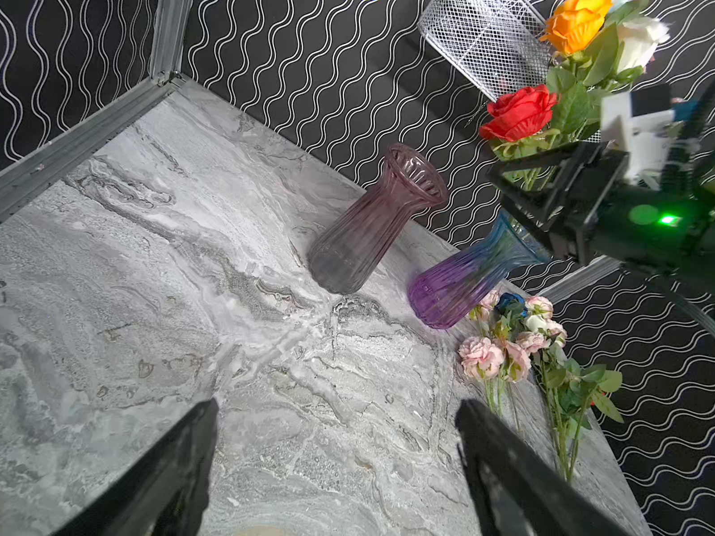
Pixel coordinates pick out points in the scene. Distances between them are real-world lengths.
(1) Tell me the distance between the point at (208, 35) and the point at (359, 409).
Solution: 0.686 metres
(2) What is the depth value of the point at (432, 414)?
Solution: 0.460 metres
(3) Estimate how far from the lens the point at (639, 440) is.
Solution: 0.736 metres
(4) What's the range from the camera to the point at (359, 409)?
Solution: 0.392 metres
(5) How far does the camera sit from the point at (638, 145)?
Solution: 0.255 metres
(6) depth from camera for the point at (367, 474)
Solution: 0.351 metres
